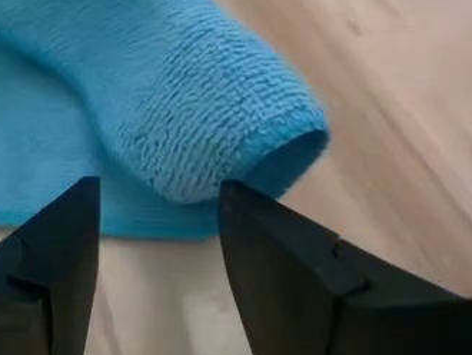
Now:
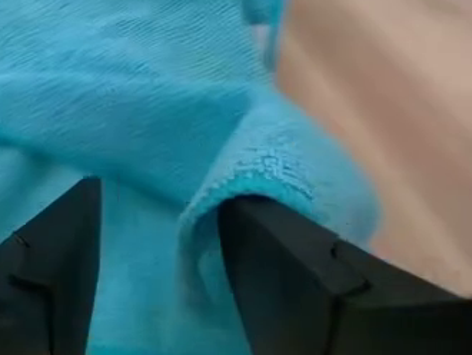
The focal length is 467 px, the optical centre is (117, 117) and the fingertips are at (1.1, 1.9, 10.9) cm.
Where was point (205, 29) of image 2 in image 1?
out of view
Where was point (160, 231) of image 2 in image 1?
[39, 102]
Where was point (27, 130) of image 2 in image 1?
out of view
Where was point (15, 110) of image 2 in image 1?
out of view
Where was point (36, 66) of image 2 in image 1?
out of view
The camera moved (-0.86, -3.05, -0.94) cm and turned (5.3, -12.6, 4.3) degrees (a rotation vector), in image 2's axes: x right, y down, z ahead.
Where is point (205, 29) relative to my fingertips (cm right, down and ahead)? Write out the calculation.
Match in image 1: out of view, so can't triangulate
Depth ≈ 19.6 cm
Right of the camera = (x - centre x) × depth / focal length = (205 - 117) × 19.6 / 467 = 3.7 cm
Down from the camera = (y - centre y) × depth / focal length = (29 - 117) × 19.6 / 467 = -3.7 cm
From the fingertips = (right, down, depth) - fingertips = (3.7, -3.7, 19.6) - (1.1, 1.9, 10.9) = (2.6, -5.6, 8.7) cm
Is that point where the fingertips would close? no
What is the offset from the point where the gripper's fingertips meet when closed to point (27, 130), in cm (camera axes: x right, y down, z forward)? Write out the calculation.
Match in image 1: out of view, so can't triangulate
Depth ≈ 16.3 cm
Right of the camera = (x - centre x) × depth / focal length = (27 - 117) × 16.3 / 467 = -3.1 cm
Down from the camera = (y - centre y) × depth / focal length = (130 - 117) × 16.3 / 467 = 0.5 cm
From the fingertips = (right, down, depth) - fingertips = (-3.1, 0.5, 16.3) - (1.1, 1.9, 10.9) = (-4.2, -1.4, 5.4) cm
Is that point where the fingertips would close? no
